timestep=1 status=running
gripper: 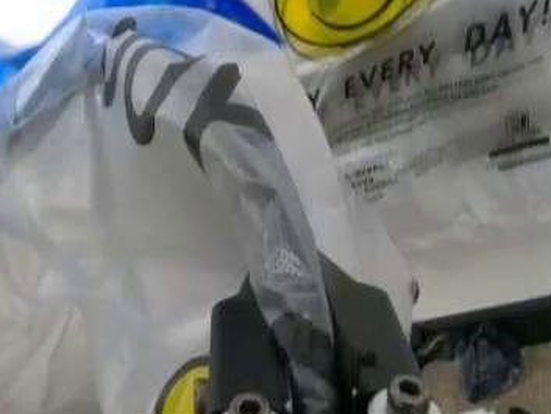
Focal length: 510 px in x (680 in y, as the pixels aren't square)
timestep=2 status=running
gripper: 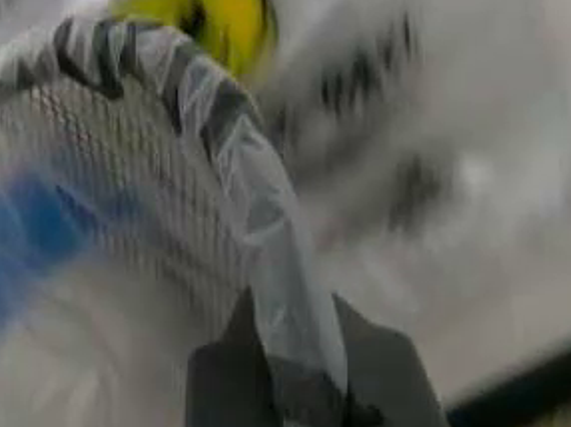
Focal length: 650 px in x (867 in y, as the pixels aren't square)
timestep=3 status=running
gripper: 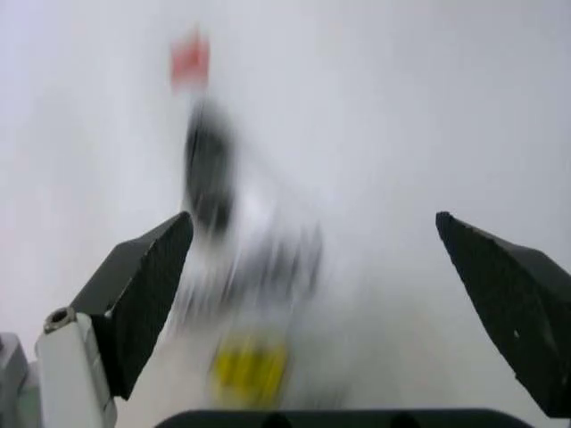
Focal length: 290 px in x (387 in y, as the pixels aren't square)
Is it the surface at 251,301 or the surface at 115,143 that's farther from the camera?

the surface at 115,143

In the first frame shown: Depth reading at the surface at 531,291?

534 mm

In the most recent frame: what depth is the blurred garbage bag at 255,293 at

354 mm

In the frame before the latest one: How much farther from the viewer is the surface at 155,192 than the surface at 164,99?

23 mm

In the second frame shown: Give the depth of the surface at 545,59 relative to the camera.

354 mm

